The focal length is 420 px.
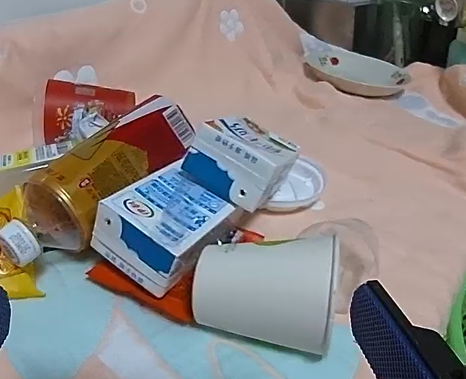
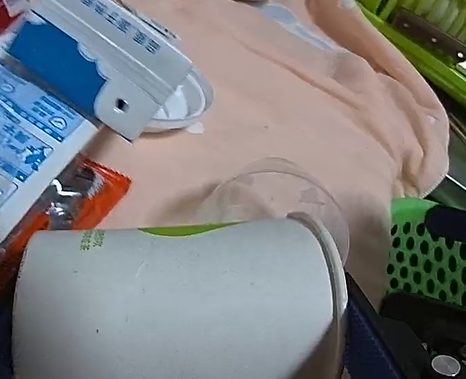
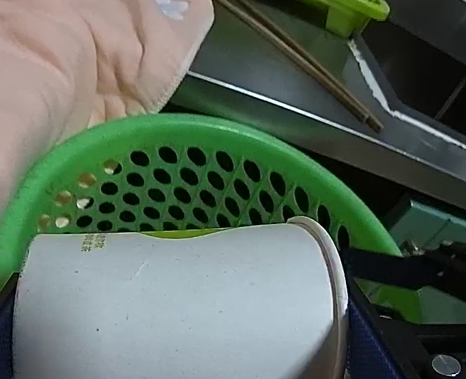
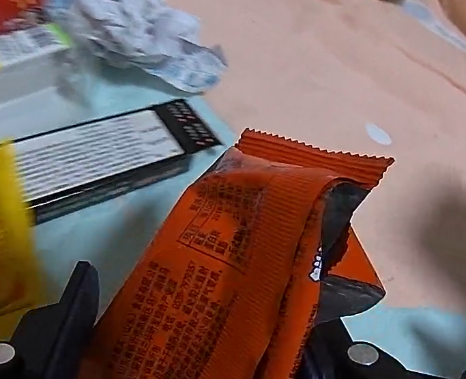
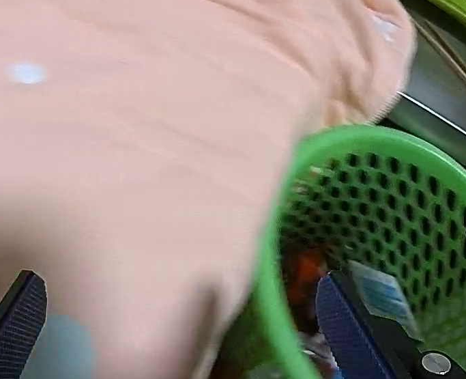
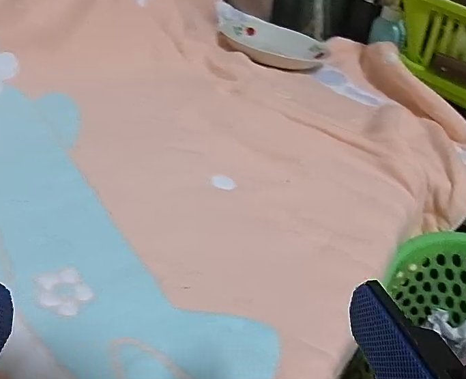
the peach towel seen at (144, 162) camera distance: 36.8 cm
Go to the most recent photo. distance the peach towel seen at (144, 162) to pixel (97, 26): 26.1 cm
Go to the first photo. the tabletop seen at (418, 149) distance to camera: 46.6 cm
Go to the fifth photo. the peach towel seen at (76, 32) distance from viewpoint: 24.2 cm
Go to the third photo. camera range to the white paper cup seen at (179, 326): 9.8 cm
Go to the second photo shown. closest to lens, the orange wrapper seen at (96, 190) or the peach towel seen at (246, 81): the orange wrapper
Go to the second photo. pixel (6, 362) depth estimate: 9.1 cm
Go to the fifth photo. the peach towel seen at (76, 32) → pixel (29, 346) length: 20.9 cm
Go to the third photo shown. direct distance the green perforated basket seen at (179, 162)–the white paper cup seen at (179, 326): 22.6 cm
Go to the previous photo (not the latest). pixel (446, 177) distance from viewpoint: 35.4 cm
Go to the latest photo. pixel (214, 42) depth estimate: 62.5 cm
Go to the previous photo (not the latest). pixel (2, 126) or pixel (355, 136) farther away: pixel (355, 136)
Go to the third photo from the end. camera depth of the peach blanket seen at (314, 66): 33.7 cm
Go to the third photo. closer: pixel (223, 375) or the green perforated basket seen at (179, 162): pixel (223, 375)
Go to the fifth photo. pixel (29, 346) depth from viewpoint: 9.6 cm
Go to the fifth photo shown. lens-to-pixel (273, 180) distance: 22.7 cm
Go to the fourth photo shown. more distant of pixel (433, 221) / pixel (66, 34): pixel (433, 221)
